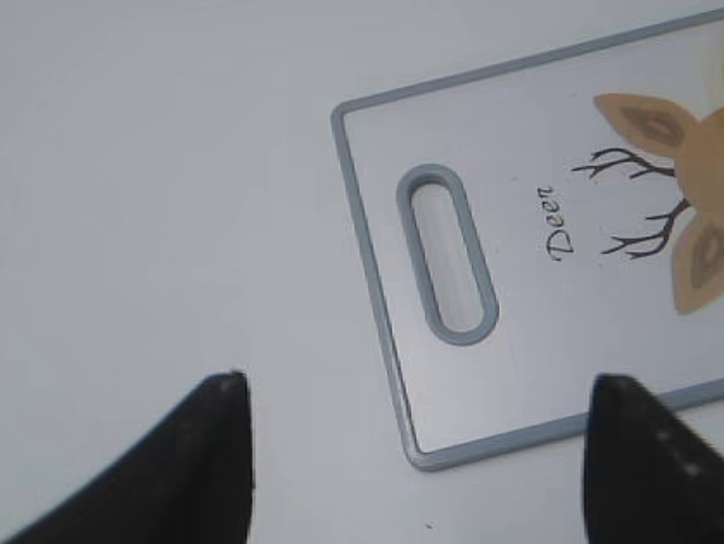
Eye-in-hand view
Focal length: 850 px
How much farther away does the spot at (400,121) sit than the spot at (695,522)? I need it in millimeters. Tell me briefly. Around 433mm deeper.
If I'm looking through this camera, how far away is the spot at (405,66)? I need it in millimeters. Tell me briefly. It's roughly 531mm from the lens.
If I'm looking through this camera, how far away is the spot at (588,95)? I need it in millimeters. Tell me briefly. 503mm.
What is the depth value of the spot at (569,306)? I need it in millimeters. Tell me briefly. Close to 463mm.
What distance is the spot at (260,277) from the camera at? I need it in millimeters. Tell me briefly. Estimated at 496mm.
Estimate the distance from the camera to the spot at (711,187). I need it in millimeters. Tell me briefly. I'd say 473mm.
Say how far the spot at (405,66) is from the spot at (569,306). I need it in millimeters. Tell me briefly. Around 186mm, point to point.
